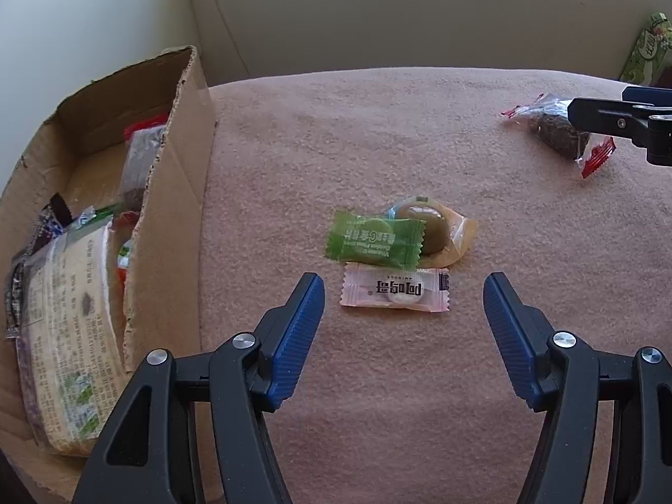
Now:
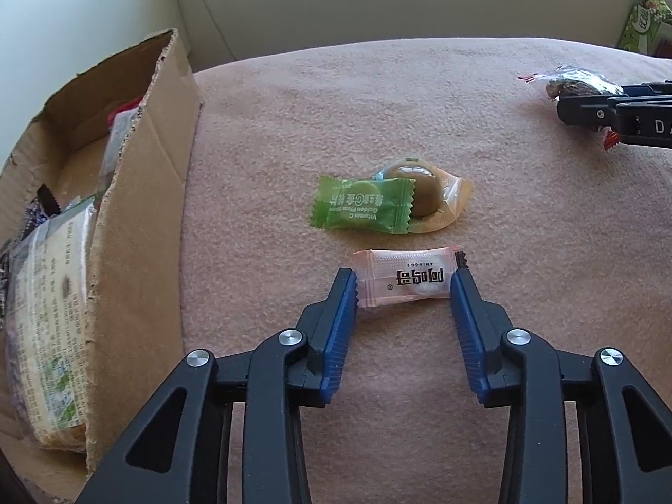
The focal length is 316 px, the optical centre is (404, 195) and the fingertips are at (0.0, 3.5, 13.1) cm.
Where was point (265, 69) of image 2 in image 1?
[280, 91]
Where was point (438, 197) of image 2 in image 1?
[445, 236]
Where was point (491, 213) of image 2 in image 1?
[493, 252]
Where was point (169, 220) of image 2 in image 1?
[189, 243]
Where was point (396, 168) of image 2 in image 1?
[407, 207]
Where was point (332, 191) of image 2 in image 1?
[347, 226]
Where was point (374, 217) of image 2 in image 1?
[386, 254]
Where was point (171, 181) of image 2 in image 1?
[191, 206]
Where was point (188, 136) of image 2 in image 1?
[205, 157]
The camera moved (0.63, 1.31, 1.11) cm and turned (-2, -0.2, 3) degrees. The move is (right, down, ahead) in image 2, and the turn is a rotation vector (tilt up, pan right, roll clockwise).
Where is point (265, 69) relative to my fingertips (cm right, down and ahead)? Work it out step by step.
Match in image 1: (280, 91)
Lens distortion: too large to triangulate
Estimated depth ≈ 22.0 cm
Right of the camera ≈ -11.1 cm
Down from the camera ≈ -10.1 cm
From the fingertips = (right, down, depth) - fingertips = (-11.1, -10.1, 22.0) - (0.0, 3.5, 13.1) = (-11.1, -13.6, 8.9) cm
Would the fingertips close on that exact spot? no
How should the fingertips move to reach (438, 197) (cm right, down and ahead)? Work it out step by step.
Match in image 1: (445, 236)
Lens distortion: small
Corrected for the turn = (445, 236) rotated by (2, 0.2, -3) degrees = (448, 223)
Disparity in y = 223 - 197 = 26 px
Pixels from centre = 223 - 195 = 28 px
Depth = (focal length × move down - pixels from centre × move ahead) / disparity = (316 × 1.31 - 28 × 1.11) / 26 = (413.96 - 31.08) / 26 = 382.88 / 26 = 14.7 cm
Right of the camera = (x - centre x) × depth / focal length = (438 - 404) × 14.7 / 316 = 1.6 cm
Down from the camera = (y - centre y) × depth / focal length = (197 - 195) × 14.7 / 316 = 0.1 cm
From the fingertips = (right, down, depth) - fingertips = (1.6, 0.1, 14.7) - (0.0, 3.5, 13.1) = (1.6, -3.4, 1.6) cm
Would the fingertips close on that exact spot? no
